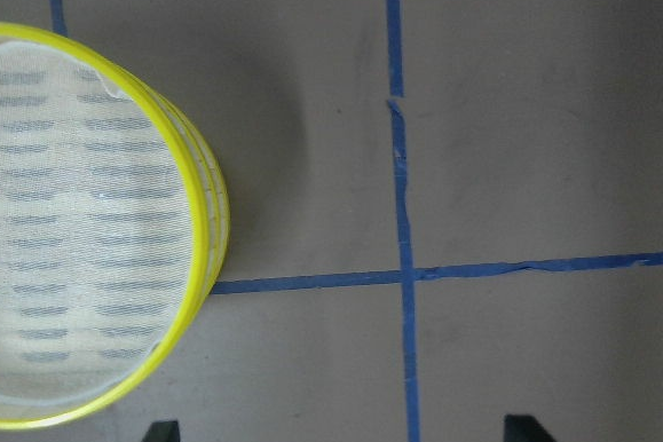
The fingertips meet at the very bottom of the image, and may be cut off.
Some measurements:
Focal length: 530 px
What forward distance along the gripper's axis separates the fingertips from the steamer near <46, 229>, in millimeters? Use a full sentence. Along the tool axis, the steamer near <46, 229> sits beyond the tool tip by 168 millimeters.
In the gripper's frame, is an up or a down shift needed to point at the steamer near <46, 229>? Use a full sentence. In the gripper frame, the vertical direction toward the steamer near <46, 229> is up.
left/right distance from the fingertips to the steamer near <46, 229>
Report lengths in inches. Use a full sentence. Seen from the wrist camera, the steamer near <46, 229> is offset from the fingertips by 6.5 inches to the left.
